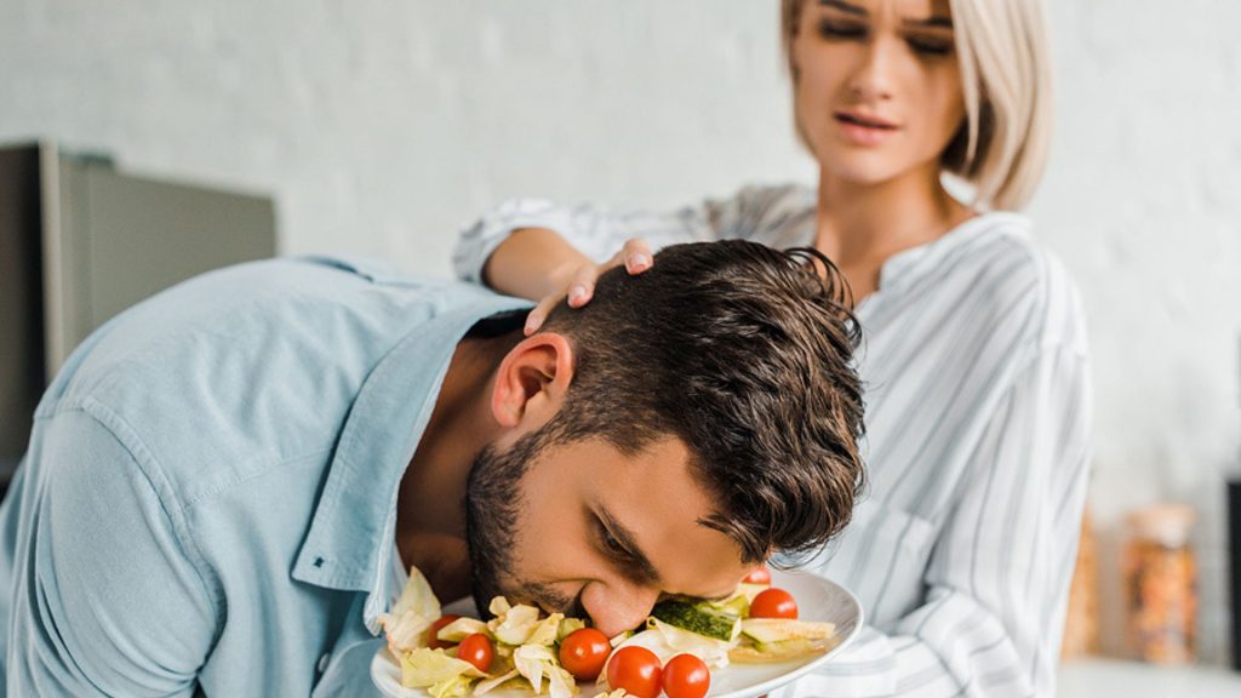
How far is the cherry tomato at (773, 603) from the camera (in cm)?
102.3
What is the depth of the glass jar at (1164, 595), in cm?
240.4
